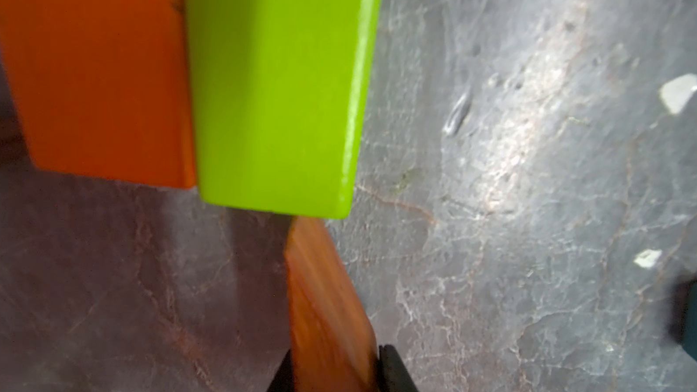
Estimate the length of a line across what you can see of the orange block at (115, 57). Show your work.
Physical span ≈ 3.0 cm
Edge pixels: (3, 66), (185, 53)
Span in the image = √((185 − 3)² + (66 − 53)²) = 182 px
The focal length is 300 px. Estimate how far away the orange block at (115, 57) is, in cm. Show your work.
Distance from the camera = focal length × physical span ÷ span in the image = 300 × 3.0 ÷ 182 = 4.9 cm
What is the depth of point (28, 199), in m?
0.091
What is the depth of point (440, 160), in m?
0.083
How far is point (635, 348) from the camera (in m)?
0.108
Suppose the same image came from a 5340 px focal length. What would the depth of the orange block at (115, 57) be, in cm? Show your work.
Distance from the camera = focal length × physical span ÷ span in the image = 5340 × 3.0 ÷ 182 = 88.0 cm
